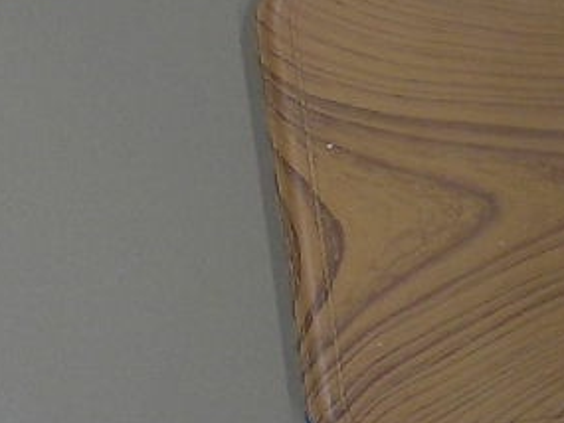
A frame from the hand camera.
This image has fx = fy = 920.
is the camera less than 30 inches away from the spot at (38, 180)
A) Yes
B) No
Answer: A)
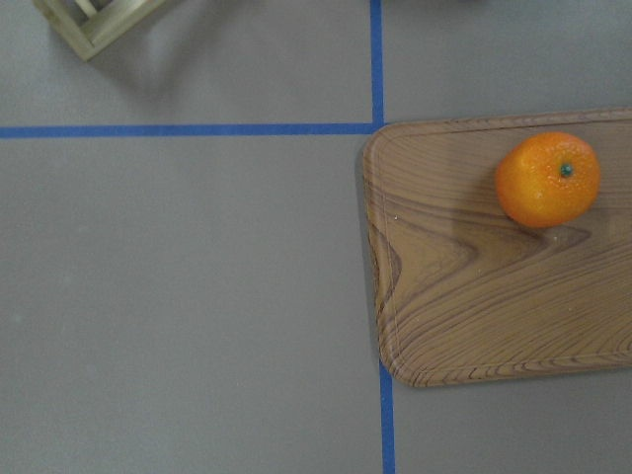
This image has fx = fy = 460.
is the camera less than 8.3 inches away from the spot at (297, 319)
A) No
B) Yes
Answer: A)
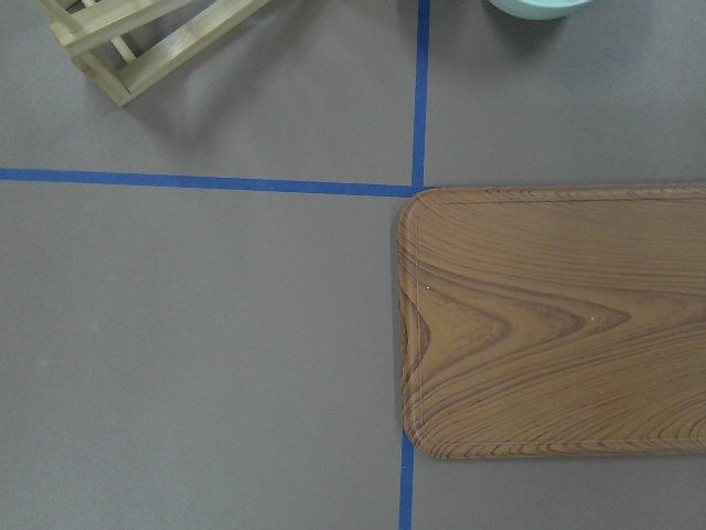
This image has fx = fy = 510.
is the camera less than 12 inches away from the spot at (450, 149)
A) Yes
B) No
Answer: B)
